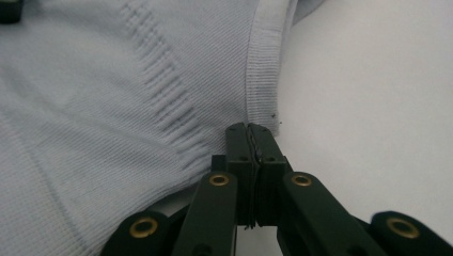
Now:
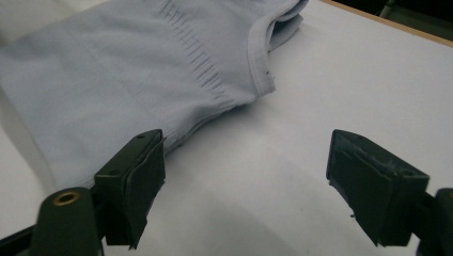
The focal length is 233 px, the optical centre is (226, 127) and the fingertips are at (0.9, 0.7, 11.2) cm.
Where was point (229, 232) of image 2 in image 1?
out of view
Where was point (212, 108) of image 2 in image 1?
[176, 184]
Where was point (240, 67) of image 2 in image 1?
[233, 97]
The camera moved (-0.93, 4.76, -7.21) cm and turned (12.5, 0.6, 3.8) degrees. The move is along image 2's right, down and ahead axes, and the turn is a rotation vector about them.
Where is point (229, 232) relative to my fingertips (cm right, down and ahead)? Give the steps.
Same point in image 1: out of view, so can't triangulate
Estimated depth: about 12.0 cm
Right of the camera = (x - centre x) * depth / focal length = (229 - 226) * 12.0 / 233 = 0.2 cm
Down from the camera = (y - centre y) * depth / focal length = (232 - 127) * 12.0 / 233 = 5.4 cm
Offset = (right, down, depth) - fingertips = (0.2, 5.4, 12.0) - (0.9, 0.7, 11.2) = (-0.7, 4.7, 0.8) cm
Between the fingers? no
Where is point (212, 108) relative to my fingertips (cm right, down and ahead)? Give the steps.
Same point in image 1: (176, 184)
Lens distortion: small
With the camera's turn undone = (176, 184) rotated by (-12.5, -0.6, -3.8) degrees = (175, 246)
Disparity in y = 246 - 108 = 138 px
Pixels from centre = 246 - 127 = 119 px
Depth = (focal length * move down - pixels from centre * move ahead) / disparity = (233 * 4.76 - 119 * (-7.21)) / 138 = (1109.08 - (-857.99)) / 138 = 1967.07 / 138 = 14.3 cm
Right of the camera = (x - centre x) * depth / focal length = (212 - 226) * 14.3 / 233 = -0.9 cm
Down from the camera = (y - centre y) * depth / focal length = (108 - 127) * 14.3 / 233 = -1.2 cm
Offset = (right, down, depth) - fingertips = (-0.9, -1.2, 14.3) - (0.9, 0.7, 11.2) = (-1.8, -1.9, 3.1) cm
Between the fingers? no
